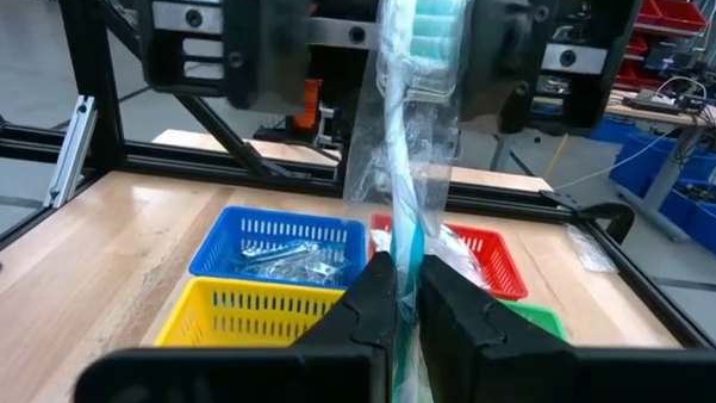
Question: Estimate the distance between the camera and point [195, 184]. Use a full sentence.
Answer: In camera coordinates, point [195, 184] has a depth of 56.4 cm.

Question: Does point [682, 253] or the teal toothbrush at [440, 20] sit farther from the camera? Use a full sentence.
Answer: Of point [682, 253] and the teal toothbrush at [440, 20], the more remote from the camera is point [682, 253].

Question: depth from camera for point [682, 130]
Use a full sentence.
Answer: The scene depth at point [682, 130] is 236.9 cm.

